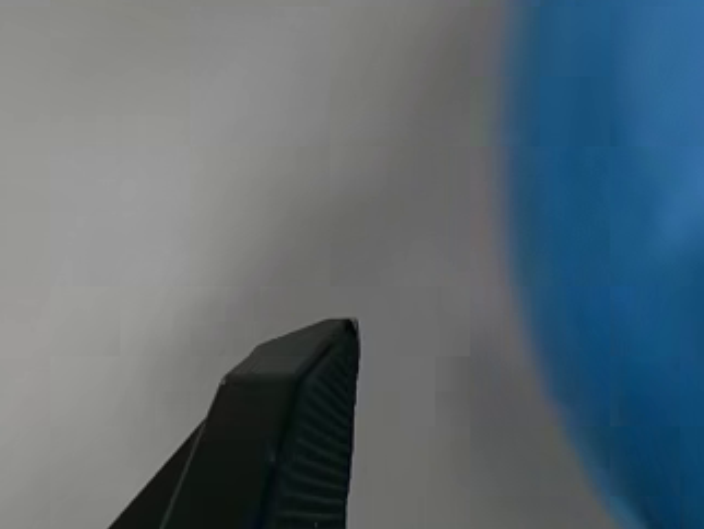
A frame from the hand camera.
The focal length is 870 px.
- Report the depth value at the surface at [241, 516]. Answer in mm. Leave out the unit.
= 66
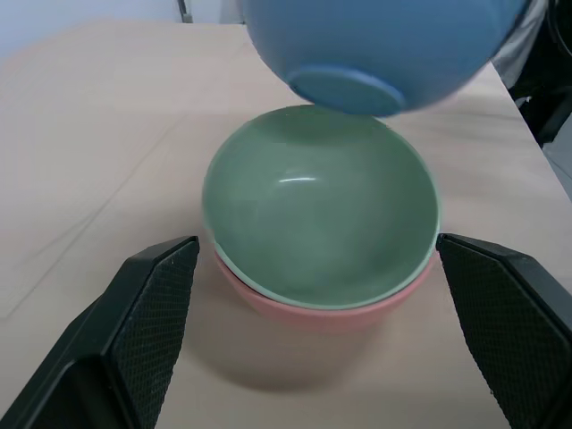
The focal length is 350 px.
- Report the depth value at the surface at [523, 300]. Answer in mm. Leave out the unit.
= 67
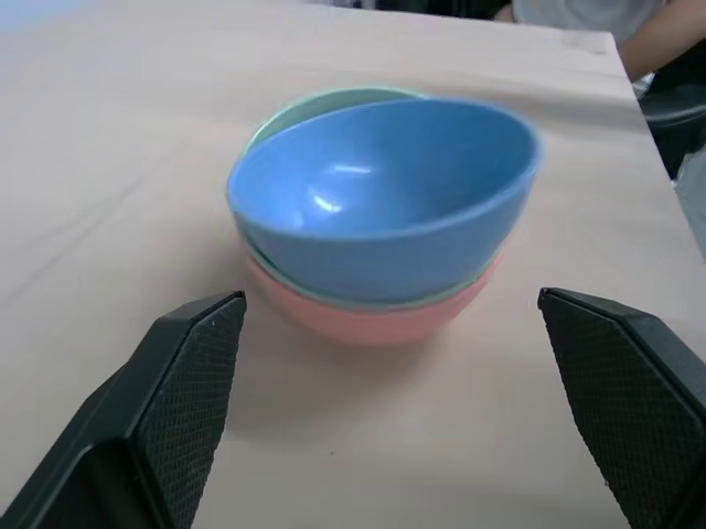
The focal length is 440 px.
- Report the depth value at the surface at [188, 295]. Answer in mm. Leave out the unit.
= 238
